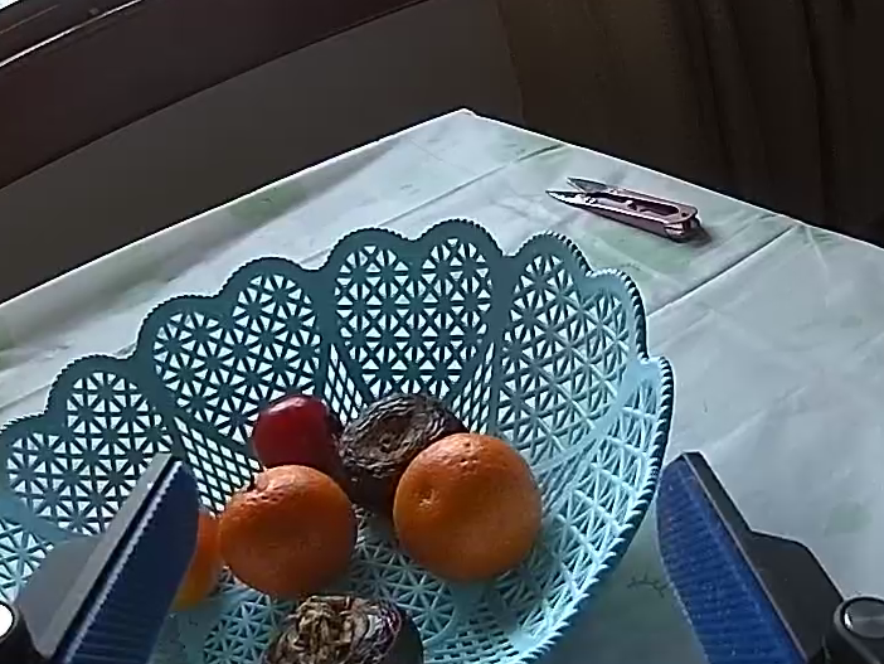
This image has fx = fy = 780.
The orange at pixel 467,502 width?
~3.7 cm

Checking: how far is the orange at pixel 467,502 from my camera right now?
~18.1 cm

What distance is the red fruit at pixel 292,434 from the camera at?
~24.8 cm

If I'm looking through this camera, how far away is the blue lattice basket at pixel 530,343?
~24.0 cm

